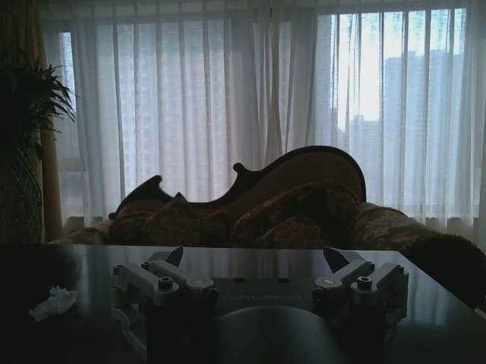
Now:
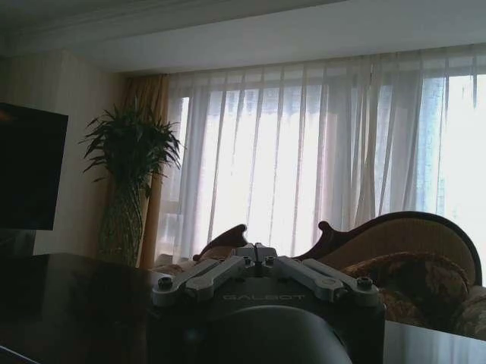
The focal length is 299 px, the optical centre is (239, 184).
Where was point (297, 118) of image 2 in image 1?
[201, 57]
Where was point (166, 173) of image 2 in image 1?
[59, 127]
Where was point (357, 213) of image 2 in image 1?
[266, 150]
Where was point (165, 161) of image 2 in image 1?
[55, 114]
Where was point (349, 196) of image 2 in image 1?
[258, 135]
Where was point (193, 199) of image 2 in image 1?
[96, 154]
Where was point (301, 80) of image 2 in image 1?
[201, 13]
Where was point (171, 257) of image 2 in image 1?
[82, 218]
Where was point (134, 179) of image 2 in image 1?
[17, 138]
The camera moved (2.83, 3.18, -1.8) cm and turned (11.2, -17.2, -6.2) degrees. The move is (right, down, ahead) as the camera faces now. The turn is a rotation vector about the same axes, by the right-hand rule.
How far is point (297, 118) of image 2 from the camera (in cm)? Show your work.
Same point in image 1: (201, 57)
Lens distortion: small
Without the rotation = (201, 57) rotated by (-11.2, 17.2, 6.2) degrees = (301, 122)
Parallax in x = 301 - 297 = 4 px, too small to triangulate
Depth ≈ 260.0 cm
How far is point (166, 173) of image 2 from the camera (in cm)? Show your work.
Same point in image 1: (59, 127)
Lens distortion: small
Without the rotation = (59, 127) rotated by (-11.2, 17.2, 6.2) degrees = (171, 177)
Parallax in x = 171 - 166 = 5 px, too small to triangulate
Depth ≈ 304.5 cm
